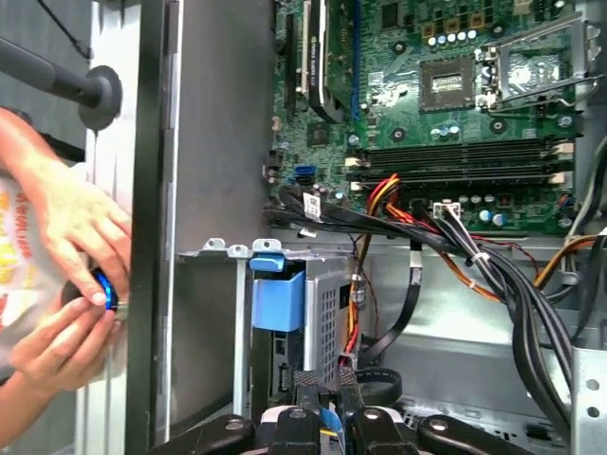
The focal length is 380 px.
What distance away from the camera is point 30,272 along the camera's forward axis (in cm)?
57.5

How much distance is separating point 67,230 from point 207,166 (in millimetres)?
239

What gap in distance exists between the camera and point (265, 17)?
1.147ft

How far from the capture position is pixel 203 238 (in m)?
0.268

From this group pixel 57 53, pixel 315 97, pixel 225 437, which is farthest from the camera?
pixel 57 53

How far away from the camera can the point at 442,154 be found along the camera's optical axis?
0.963ft

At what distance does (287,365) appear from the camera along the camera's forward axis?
0.199 m

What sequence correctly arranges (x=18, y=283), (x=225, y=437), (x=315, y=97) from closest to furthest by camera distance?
(x=225, y=437) → (x=315, y=97) → (x=18, y=283)

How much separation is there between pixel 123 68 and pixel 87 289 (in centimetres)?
28.0

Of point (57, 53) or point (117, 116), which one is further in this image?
point (57, 53)

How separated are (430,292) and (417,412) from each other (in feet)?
0.324

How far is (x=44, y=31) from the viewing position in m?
1.778

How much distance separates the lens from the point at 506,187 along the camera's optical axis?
0.912 feet

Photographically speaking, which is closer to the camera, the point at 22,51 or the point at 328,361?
the point at 328,361

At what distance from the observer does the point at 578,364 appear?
141 mm

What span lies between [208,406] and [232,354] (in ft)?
0.149

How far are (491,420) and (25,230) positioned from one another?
65.6cm

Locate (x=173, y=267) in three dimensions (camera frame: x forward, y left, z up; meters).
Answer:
(0.213, 0.073, -0.021)

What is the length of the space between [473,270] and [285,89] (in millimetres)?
232

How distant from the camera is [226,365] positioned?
296mm

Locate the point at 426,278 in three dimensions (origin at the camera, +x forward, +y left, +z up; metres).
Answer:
(0.317, -0.105, -0.039)

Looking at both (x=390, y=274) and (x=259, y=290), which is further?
(x=390, y=274)

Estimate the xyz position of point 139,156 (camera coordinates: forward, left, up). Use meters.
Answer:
(0.217, 0.094, 0.043)
